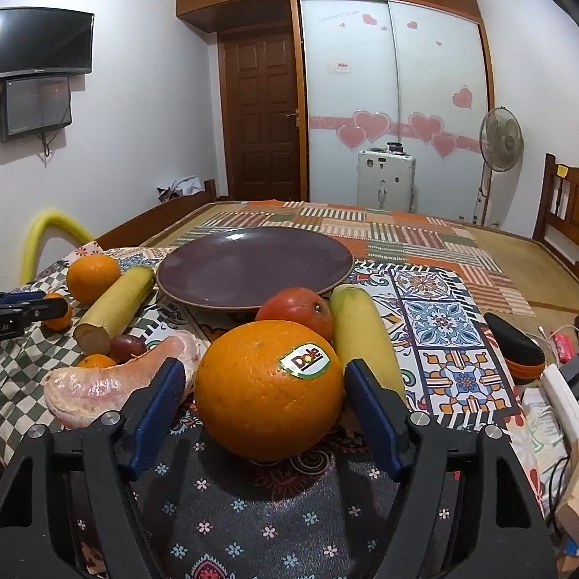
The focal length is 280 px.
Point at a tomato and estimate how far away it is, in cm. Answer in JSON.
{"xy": [298, 307], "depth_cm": 15.3}
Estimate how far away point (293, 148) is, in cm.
239.0
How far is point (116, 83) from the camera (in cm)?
115.8
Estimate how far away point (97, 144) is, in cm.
120.4
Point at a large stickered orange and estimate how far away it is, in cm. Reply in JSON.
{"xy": [271, 386], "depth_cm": 9.3}
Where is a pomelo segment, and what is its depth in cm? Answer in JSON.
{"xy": [114, 383], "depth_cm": 12.8}
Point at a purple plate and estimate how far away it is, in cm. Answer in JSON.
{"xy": [226, 267], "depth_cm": 29.3}
